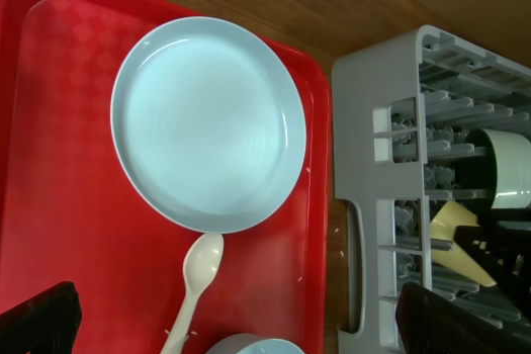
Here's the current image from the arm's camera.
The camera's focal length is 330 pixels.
Horizontally, the white spoon is offset from the gripper to the left.
Measured along the approach axis, the fingertips are short of the white spoon by 15.2 centimeters.
The light-blue bowl located at (207, 122) lies roughly 22.0 centimeters from the fingertips.
